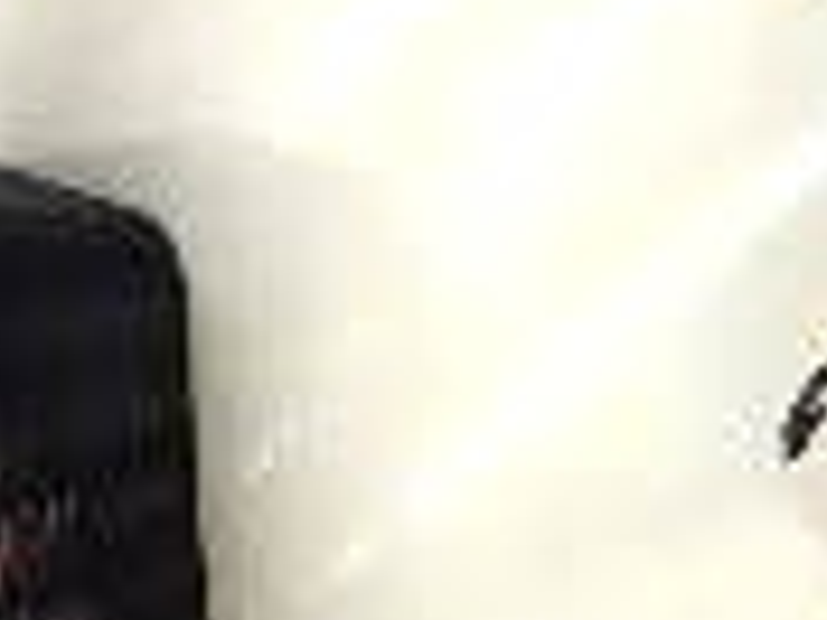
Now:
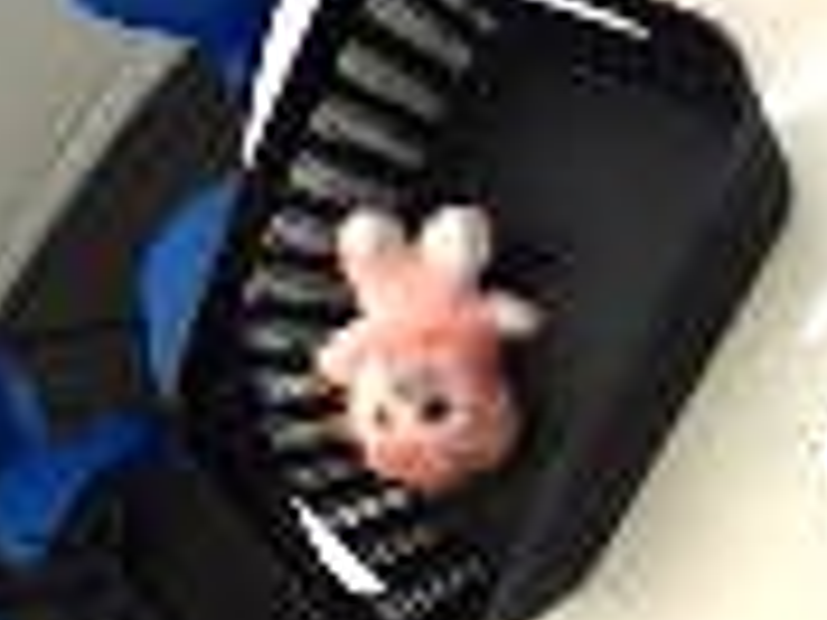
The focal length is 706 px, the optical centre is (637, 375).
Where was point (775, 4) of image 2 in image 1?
[124, 8]
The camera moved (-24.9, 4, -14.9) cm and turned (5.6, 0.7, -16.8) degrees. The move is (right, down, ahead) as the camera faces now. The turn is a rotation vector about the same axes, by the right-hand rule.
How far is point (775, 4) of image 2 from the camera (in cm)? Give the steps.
In image 1: (124, 8)
Lens distortion: too large to triangulate
Depth ≈ 39.4 cm
